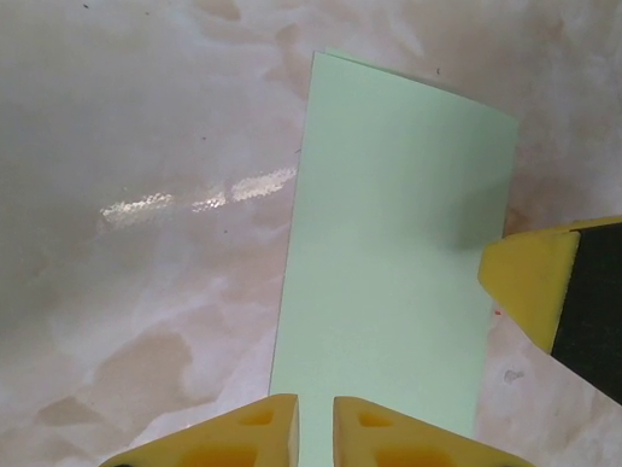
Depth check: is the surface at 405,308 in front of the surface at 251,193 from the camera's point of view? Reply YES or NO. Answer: NO
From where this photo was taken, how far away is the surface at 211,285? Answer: approx. 13.6 cm
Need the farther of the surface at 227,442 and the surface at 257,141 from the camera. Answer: the surface at 257,141
